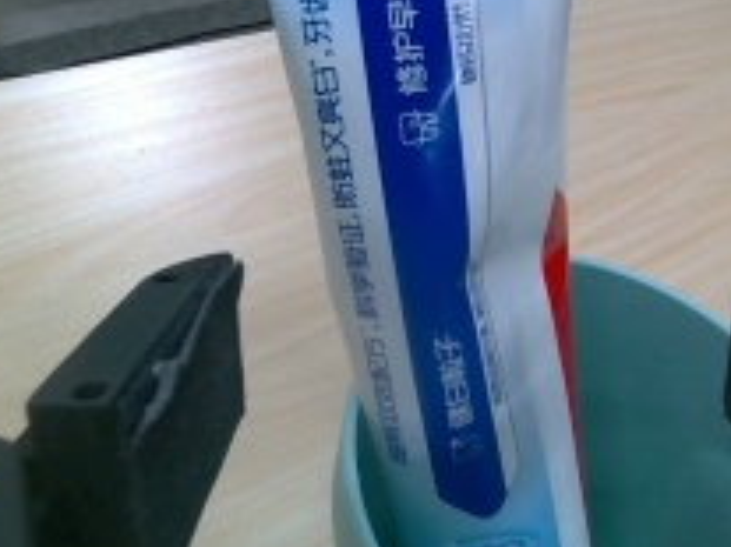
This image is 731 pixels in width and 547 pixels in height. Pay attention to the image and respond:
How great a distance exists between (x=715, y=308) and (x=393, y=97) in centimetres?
24.2

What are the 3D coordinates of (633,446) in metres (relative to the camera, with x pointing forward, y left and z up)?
(0.170, -0.061, -0.039)

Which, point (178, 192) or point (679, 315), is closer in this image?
point (679, 315)

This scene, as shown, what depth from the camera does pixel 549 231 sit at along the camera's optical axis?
0.110m

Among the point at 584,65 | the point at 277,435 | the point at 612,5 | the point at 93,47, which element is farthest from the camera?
the point at 93,47

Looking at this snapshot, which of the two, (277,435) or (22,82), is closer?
(277,435)

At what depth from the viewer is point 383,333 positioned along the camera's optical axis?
10.6 centimetres

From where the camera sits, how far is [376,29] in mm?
90

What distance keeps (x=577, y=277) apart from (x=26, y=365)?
6.51 inches

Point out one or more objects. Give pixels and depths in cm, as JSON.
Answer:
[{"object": "teal cup", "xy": [704, 534], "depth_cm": 15.7}]

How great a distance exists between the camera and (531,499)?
11.7cm

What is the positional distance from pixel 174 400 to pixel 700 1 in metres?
0.494

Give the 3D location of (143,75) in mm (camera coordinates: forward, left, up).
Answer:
(332, 95, 85)

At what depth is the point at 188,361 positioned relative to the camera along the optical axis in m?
0.081

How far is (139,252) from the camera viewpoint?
0.267 meters

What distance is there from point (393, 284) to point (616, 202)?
0.818 ft

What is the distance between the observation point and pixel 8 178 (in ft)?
0.922

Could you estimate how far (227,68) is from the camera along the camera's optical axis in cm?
34.5
